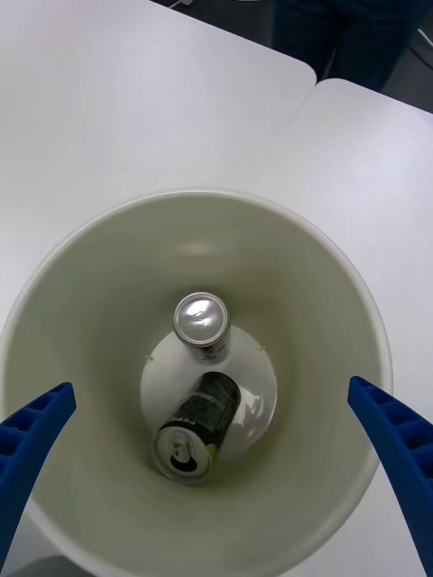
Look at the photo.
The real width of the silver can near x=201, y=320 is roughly 5cm.
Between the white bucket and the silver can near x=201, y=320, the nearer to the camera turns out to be the white bucket.
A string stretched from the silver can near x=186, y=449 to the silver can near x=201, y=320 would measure 11cm.
